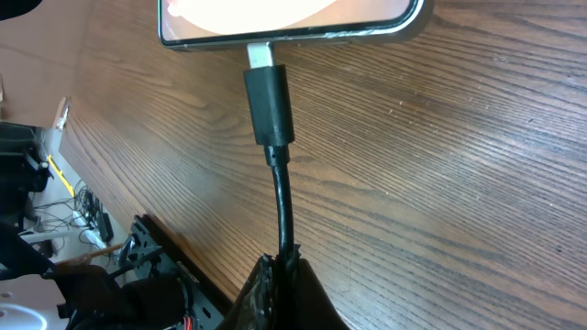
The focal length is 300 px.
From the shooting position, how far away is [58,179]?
2990 mm

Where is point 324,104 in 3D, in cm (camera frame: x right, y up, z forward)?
(3.4, 6.0, 30.3)

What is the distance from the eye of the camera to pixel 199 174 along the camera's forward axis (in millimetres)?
405

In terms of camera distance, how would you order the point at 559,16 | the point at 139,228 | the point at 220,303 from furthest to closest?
the point at 139,228 → the point at 220,303 → the point at 559,16

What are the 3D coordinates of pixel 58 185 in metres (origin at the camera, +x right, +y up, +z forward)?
(-2.330, -0.220, 2.951)

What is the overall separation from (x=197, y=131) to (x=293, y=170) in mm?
170

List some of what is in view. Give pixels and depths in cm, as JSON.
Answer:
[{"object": "connector", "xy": [267, 101], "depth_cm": 7.9}]

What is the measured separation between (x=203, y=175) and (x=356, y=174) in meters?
0.22

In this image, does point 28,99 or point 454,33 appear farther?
point 28,99

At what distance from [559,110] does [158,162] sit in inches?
18.49

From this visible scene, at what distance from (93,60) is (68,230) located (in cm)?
274.7

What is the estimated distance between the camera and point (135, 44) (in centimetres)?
52.2

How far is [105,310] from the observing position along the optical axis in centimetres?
26.2

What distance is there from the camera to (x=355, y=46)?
11.35 inches

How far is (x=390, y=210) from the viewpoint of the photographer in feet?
0.86

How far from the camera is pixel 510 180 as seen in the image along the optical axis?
214 millimetres

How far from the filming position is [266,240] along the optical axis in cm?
33.4

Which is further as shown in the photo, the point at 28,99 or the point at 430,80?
the point at 28,99
